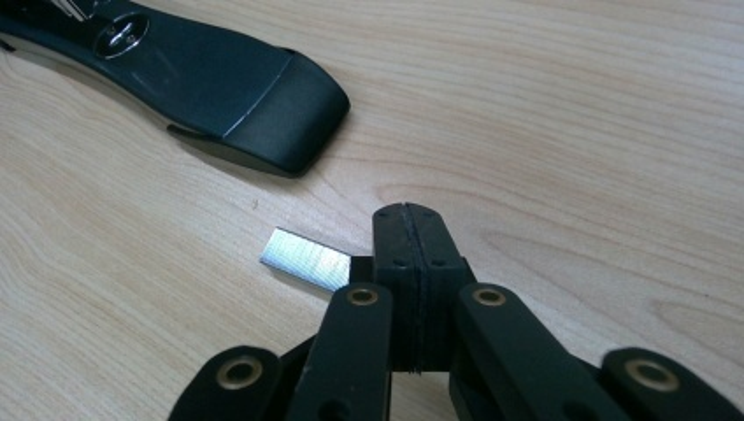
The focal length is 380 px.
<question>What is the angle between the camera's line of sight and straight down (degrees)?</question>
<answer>approximately 26°</answer>
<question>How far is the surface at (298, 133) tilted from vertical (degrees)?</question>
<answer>approximately 60°</answer>
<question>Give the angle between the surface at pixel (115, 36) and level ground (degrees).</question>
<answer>approximately 5°</answer>
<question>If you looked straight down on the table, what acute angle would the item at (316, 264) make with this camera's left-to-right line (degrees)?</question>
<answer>approximately 23°</answer>
